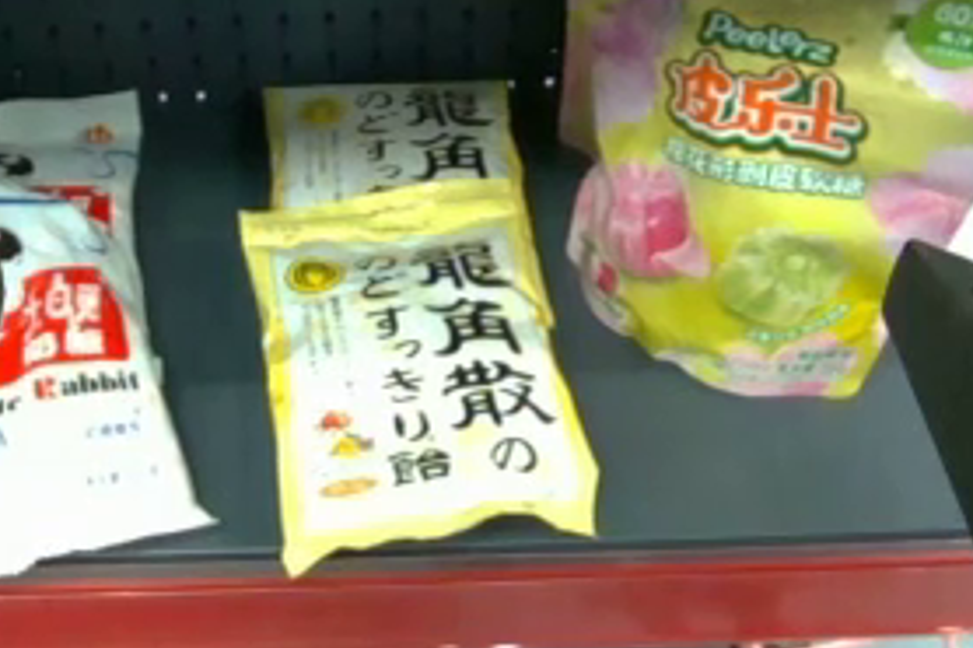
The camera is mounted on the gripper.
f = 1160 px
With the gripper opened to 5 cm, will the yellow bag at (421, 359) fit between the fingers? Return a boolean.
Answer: false
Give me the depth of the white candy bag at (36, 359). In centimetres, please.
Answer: 43.2
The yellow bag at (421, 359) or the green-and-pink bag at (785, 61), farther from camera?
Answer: yellow bag
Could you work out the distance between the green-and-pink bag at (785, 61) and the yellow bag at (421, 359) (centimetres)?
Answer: 17.6
